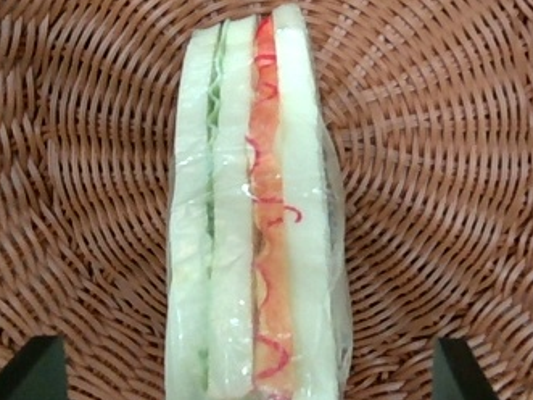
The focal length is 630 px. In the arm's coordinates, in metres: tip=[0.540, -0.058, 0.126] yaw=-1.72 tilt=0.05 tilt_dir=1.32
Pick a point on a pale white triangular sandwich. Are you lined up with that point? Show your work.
Pale white triangular sandwich: at (256, 250)
Spot straight below the gripper: (258, 328)
Error right in the image ~ -0.002 m
Error up in the image ~ 0.017 m
Image right, in the arm's axes = (cos(yaw), sin(yaw)) = (cos(-1.72), sin(-1.72)) = (-0.149, -0.989)
Image up, in the arm's axes = (-sin(yaw), cos(yaw)) = (0.989, -0.149)
Move = error right * image right + error up * image up = -0.002 * (-0.149, -0.989) + 0.017 * (0.989, -0.149) = (0.017, -0.001) m
Goal = tip + move = (0.540, -0.058) + (0.017, -0.001) = (0.557, -0.059) m
Length of the move = sqrt(0.017**2 + (-0.001)**2) = 0.017 m
Lined up (within 0.02 m)? 0.017 < 0.02, so yes
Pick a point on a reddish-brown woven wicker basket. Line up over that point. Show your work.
Reddish-brown woven wicker basket: at (508, 75)
Spot straight below the gripper: (258, 328)
Error right in the image ~ 0.093 m
Error up in the image ~ 0.065 m
Image right, in the arm's axes = (cos(yaw), sin(yaw)) = (cos(-1.72), sin(-1.72)) = (-0.149, -0.989)
Image up, in the arm's axes = (-sin(yaw), cos(yaw)) = (0.989, -0.149)
Move = error right * image right + error up * image up = 0.093 * (-0.149, -0.989) + 0.065 * (0.989, -0.149) = (0.050, -0.102) m
Goal = tip + move = (0.540, -0.058) + (0.050, -0.102) = (0.590, -0.160) m
Length of the move = sqrt(0.050**2 + (-0.102)**2) = 0.114 m
Lined up to begin with (within 0.02 m)? 0.114 >= 0.02, so no
